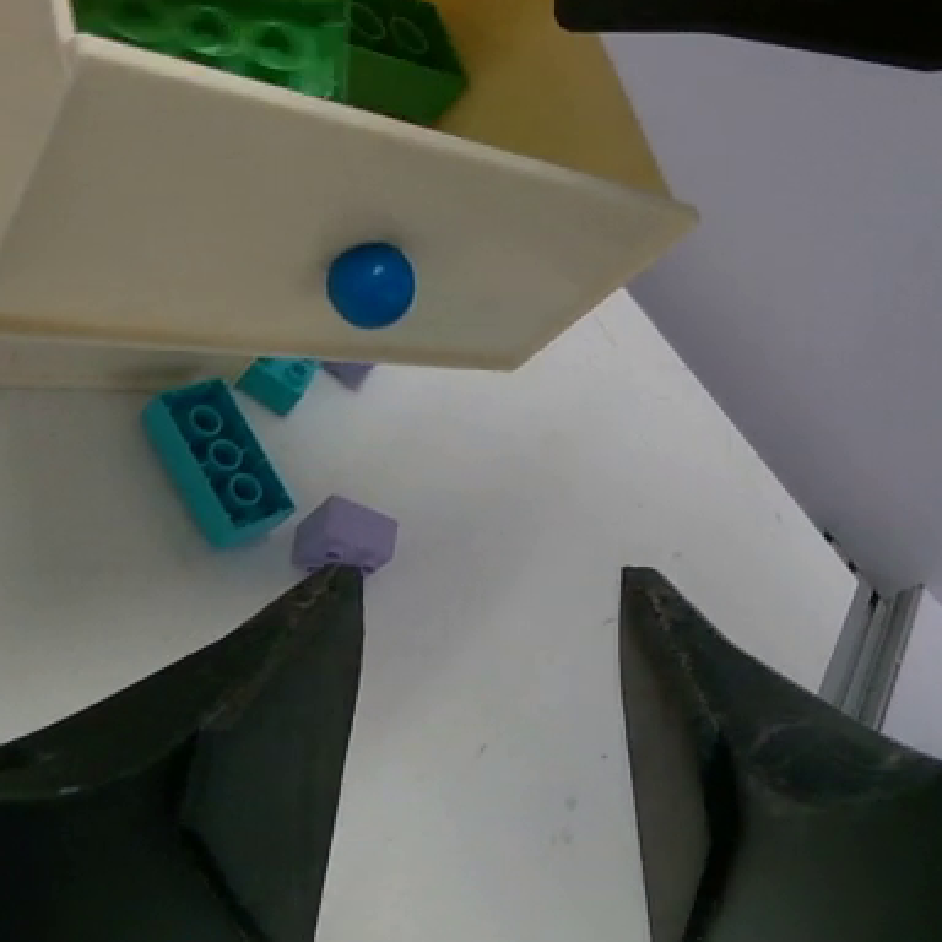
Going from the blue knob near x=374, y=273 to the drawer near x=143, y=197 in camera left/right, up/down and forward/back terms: 3.6 cm left, 0.7 cm up and 3.4 cm back.
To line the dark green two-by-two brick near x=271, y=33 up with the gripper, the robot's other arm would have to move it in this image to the right.
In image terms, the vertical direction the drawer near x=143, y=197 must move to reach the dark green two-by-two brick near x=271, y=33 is up.
